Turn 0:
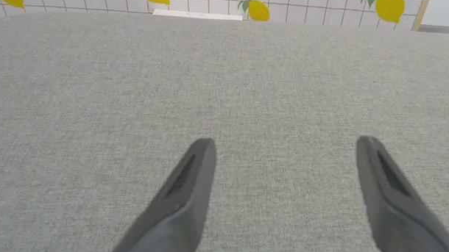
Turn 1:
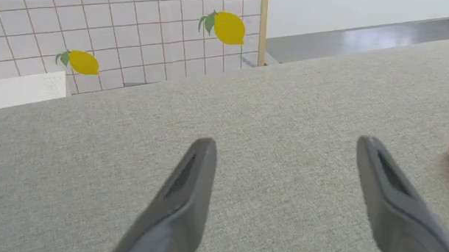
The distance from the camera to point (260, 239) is 8.1 inches.
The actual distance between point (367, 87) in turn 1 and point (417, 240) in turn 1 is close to 12.3 inches.
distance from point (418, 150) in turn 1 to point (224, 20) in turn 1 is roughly 26.8 inches
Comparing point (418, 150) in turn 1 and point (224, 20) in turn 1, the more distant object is point (224, 20) in turn 1.
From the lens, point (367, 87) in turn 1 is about 13.9 inches away.
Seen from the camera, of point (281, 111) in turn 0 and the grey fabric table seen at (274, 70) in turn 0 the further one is the grey fabric table seen at (274, 70) in turn 0.
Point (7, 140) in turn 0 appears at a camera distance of 10.0 inches.
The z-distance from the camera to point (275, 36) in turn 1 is 45.3 inches.
